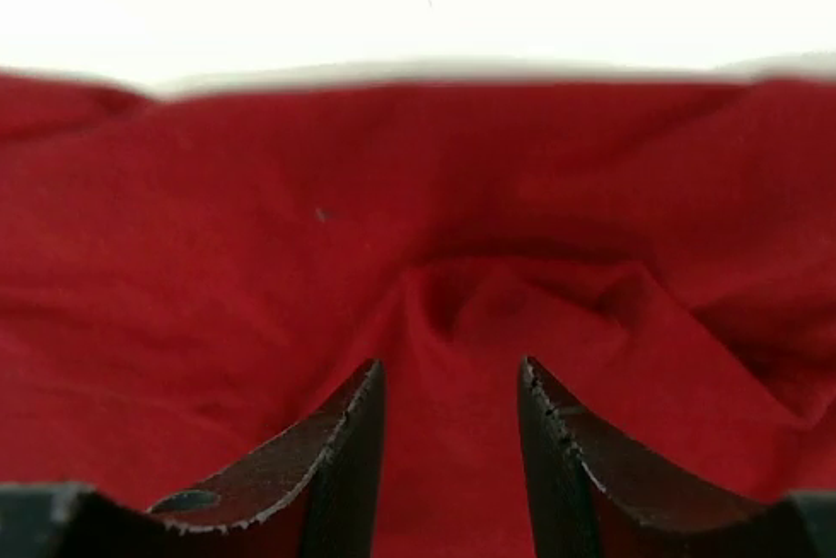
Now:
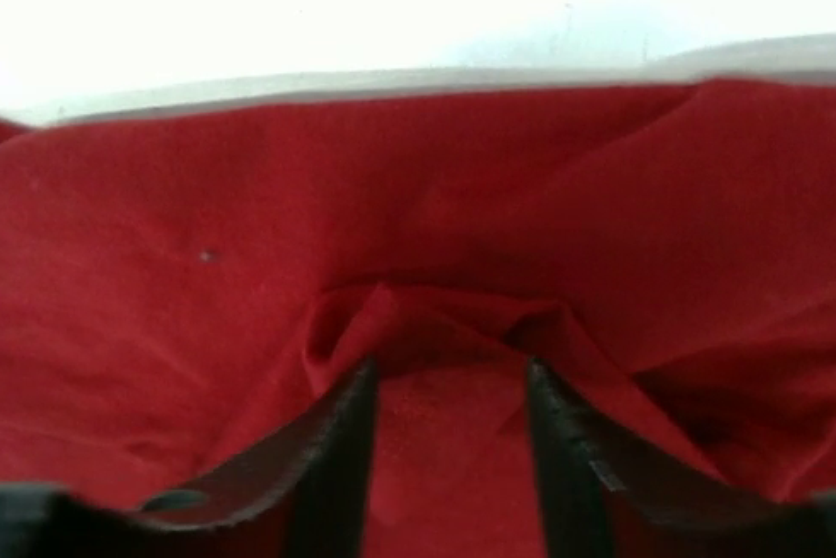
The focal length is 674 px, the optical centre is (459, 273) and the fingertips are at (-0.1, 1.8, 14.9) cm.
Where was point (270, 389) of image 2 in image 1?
[358, 351]
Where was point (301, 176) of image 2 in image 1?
[417, 147]
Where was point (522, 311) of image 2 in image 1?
[602, 268]
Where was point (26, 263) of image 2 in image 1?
[137, 224]
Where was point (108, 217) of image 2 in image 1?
[228, 182]
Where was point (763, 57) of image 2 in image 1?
[806, 65]
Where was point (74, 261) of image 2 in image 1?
[187, 222]
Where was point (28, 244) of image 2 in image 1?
[144, 206]
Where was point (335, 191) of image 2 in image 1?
[446, 162]
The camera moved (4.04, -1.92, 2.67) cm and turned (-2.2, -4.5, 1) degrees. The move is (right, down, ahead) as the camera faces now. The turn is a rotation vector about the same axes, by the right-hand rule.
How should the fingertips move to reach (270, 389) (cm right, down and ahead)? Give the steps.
Same point in image 1: (358, 351)
Lens distortion: small
With the camera's turn undone = (358, 351) rotated by (2.2, 4.5, -1) degrees = (413, 326)
Disparity in x = 413 - 270 = 143 px
Pixels from centre = 413 - 459 = -46 px
Depth = (focal length × move right - pixels from centre × move ahead) / disparity = (674 × 4.04 - (-46) × 2.67) / 143 = (2722.96 - (-122.82)) / 143 = 2845.78 / 143 = 19.9 cm
Right of the camera = (x - centre x) × depth / focal length = (270 - 459) × 19.9 / 674 = -5.6 cm
Down from the camera = (y - centre y) × depth / focal length = (389 - 273) × 19.9 / 674 = 3.4 cm
From the fingertips = (right, down, depth) - fingertips = (-5.6, 3.4, 19.9) - (-0.1, 1.8, 14.9) = (-5.5, 1.6, 5.0) cm
Between the fingers? no
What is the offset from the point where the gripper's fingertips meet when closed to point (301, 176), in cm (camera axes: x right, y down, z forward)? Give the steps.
Same point in image 1: (417, 147)
Lens distortion: small
With the camera's turn undone = (417, 147) rotated by (2.2, 4.5, -1) degrees = (467, 121)
Disparity in x = 467 - 301 = 166 px
Pixels from centre = 467 - 459 = 8 px
Depth = (focal length × move right - pixels from centre × move ahead) / disparity = (674 × 4.04 - 8 × 2.67) / 166 = (2722.96 - 21.36) / 166 = 2701.6 / 166 = 16.3 cm
Right of the camera = (x - centre x) × depth / focal length = (301 - 459) × 16.3 / 674 = -3.8 cm
Down from the camera = (y - centre y) × depth / focal length = (176 - 273) × 16.3 / 674 = -2.3 cm
From the fingertips = (right, down, depth) - fingertips = (-3.8, -2.3, 16.3) - (-0.1, 1.8, 14.9) = (-3.7, -4.1, 1.4) cm
Between the fingers? no
